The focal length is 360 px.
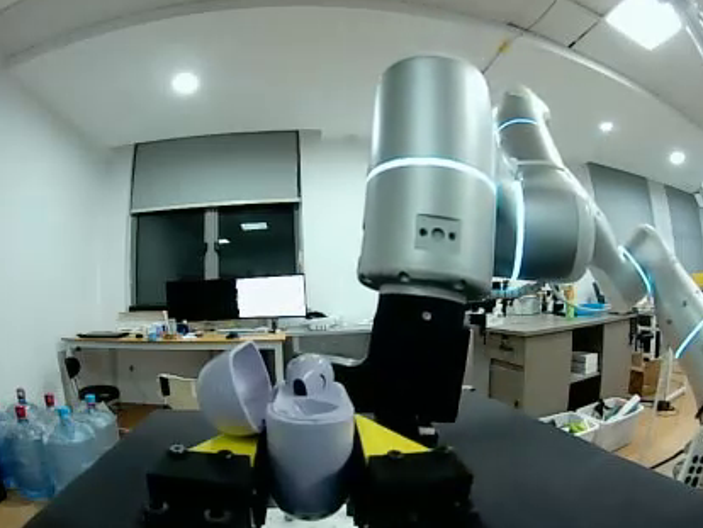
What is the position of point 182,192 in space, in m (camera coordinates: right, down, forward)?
(-1.462, -0.646, 2.844)

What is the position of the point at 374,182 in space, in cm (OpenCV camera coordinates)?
(1.6, -5.6, 24.2)

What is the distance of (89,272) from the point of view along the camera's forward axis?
2393 millimetres

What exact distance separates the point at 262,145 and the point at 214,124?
1.574 ft

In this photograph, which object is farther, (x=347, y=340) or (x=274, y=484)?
(x=347, y=340)

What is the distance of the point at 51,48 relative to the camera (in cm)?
122.4

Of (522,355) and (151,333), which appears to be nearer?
(522,355)

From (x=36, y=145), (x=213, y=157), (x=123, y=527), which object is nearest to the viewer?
(x=123, y=527)

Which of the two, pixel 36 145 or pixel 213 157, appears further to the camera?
pixel 213 157

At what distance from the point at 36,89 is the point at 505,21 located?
3072mm

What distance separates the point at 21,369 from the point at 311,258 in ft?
7.760

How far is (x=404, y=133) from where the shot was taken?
22.9cm

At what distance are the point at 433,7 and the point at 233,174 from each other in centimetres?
212.2

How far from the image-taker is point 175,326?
218.2 centimetres

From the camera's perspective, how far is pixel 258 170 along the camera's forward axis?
2981mm

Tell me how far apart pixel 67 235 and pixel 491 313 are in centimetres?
306.4

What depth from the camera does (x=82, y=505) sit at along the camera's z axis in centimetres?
23.5

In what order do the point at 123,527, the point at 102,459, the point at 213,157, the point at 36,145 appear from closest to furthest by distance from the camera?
the point at 123,527
the point at 102,459
the point at 36,145
the point at 213,157

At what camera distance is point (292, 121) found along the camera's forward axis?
110.89 inches

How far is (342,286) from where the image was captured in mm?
2953

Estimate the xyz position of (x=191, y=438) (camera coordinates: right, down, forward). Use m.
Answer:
(-0.249, 0.278, 0.476)

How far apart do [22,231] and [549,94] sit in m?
3.933

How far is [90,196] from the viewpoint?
2.430 meters
